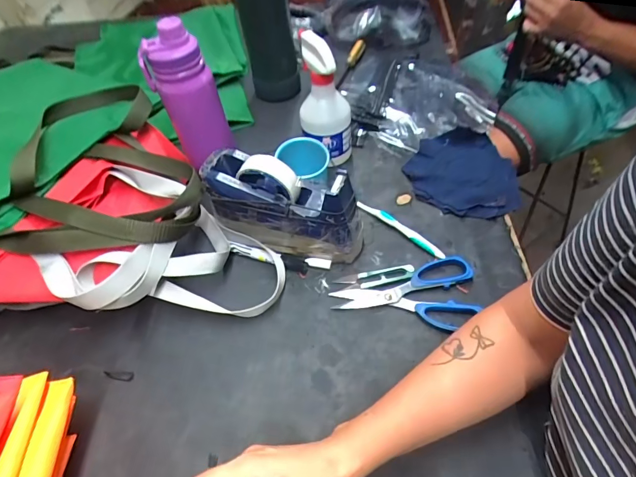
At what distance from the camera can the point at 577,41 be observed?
836 millimetres

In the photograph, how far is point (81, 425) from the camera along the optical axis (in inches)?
15.87

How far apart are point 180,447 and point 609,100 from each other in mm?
1085

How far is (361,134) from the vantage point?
2.145 ft

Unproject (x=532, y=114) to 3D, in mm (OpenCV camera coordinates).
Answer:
(501, -289, 893)

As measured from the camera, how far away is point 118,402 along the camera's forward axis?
41.8cm

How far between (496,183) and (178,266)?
46.6 centimetres

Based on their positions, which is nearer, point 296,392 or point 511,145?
point 296,392

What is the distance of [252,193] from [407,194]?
235 mm

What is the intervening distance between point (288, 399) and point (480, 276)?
0.276m

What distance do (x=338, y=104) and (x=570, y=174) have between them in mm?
1079

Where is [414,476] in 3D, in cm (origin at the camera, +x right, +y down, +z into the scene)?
(9.0, 22.4, 35.8)

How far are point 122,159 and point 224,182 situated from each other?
177 millimetres

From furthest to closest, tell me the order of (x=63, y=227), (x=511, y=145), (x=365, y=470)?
(x=511, y=145) > (x=63, y=227) > (x=365, y=470)

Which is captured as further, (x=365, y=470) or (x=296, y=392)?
(x=296, y=392)

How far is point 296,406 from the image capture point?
404mm

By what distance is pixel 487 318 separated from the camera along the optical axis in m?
0.352

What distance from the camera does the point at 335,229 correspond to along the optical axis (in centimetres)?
46.3

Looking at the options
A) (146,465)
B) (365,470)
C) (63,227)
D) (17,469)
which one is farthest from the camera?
(63,227)

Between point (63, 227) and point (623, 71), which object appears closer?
point (63, 227)

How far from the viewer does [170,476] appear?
375mm

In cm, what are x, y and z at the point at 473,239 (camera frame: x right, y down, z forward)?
(20.8, 0.2, 51.2)

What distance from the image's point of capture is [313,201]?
476mm
